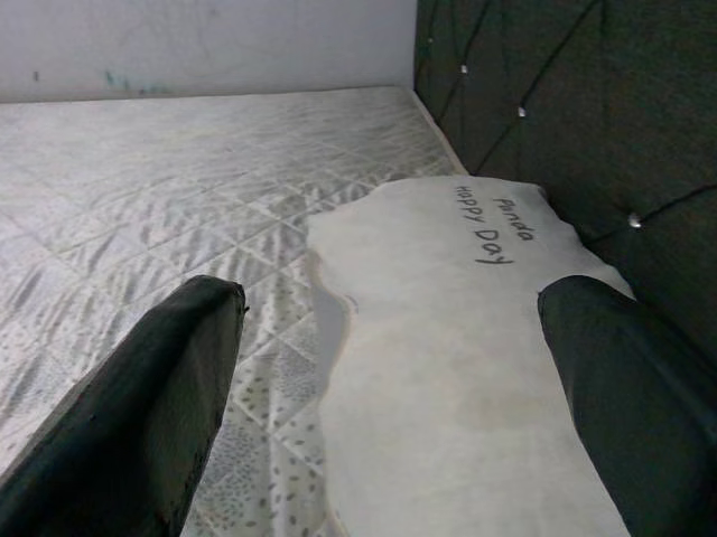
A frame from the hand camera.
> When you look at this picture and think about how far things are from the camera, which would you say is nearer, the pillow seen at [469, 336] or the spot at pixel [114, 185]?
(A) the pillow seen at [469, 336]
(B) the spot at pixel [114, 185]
(A) the pillow seen at [469, 336]
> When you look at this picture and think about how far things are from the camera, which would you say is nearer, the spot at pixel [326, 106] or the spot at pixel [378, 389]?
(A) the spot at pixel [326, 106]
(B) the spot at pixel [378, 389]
(B) the spot at pixel [378, 389]
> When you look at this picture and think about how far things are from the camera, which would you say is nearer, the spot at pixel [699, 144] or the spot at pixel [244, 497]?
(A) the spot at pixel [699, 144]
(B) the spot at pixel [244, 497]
(A) the spot at pixel [699, 144]
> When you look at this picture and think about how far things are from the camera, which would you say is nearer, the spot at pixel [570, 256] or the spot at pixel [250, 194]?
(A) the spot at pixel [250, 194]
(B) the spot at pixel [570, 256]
(B) the spot at pixel [570, 256]
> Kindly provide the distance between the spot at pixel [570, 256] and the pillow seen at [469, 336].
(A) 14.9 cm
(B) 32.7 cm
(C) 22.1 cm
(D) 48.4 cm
(A) 14.9 cm
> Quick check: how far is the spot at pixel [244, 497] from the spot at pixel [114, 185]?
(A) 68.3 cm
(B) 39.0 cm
(A) 68.3 cm
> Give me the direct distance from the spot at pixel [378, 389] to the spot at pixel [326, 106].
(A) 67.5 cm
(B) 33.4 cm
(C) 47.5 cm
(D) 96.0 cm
(D) 96.0 cm
